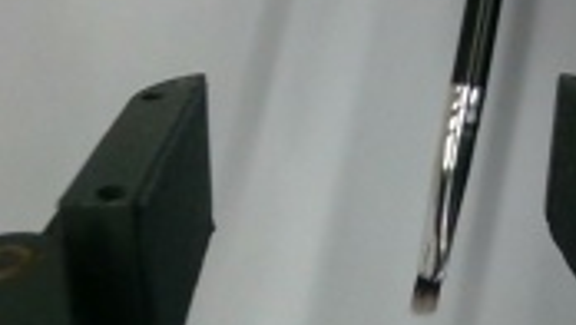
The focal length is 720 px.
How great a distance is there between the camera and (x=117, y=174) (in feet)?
0.26

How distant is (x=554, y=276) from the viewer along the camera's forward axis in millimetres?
182

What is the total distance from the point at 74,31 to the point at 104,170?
121 mm

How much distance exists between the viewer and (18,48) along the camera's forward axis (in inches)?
7.50

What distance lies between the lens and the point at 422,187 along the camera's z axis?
184 millimetres

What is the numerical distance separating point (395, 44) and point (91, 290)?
0.418 feet

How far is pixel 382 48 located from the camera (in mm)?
185

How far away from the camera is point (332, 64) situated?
0.19m

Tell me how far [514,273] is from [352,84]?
6.3 centimetres

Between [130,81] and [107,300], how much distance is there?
0.12 meters

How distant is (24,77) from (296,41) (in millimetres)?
72

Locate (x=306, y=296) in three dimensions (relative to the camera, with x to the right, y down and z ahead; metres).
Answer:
(0.005, 0.033, 0.186)

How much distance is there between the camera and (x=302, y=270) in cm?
18.6

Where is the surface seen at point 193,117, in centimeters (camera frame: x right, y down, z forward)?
(-1.2, -0.6, 9.6)

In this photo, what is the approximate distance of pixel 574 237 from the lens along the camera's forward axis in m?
0.10

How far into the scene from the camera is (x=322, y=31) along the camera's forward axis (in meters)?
0.19

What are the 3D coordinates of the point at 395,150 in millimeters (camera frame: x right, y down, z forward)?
(28, -3, 185)

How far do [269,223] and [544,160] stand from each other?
0.07 m
